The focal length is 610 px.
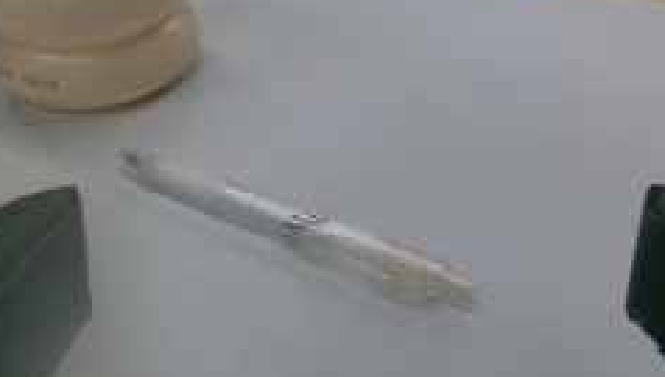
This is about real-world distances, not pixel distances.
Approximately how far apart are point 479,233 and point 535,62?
0.13m

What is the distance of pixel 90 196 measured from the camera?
23.2 cm

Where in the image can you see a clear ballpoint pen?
(300, 227)

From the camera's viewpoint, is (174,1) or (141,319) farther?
(174,1)

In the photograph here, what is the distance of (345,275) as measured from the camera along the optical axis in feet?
0.66

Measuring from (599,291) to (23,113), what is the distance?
254 millimetres

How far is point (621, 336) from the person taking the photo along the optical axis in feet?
0.59

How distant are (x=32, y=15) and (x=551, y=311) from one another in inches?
8.79

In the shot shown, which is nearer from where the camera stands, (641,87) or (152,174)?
(152,174)

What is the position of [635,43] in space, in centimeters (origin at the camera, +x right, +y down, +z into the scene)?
(15.7, -7.6, 32.1)

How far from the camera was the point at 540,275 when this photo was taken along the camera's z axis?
20.0cm

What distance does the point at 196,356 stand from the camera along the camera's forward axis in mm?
176

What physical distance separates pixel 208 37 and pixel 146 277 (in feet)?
0.59

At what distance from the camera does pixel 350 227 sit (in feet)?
0.68

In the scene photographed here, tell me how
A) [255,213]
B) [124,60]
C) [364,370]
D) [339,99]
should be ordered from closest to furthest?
1. [364,370]
2. [255,213]
3. [124,60]
4. [339,99]

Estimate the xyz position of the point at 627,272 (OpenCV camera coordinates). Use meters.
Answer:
(0.094, 0.027, 0.200)

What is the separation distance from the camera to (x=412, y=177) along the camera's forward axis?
239 millimetres

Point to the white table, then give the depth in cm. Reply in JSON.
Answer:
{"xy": [551, 101], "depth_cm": 27.8}

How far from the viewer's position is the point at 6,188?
236mm
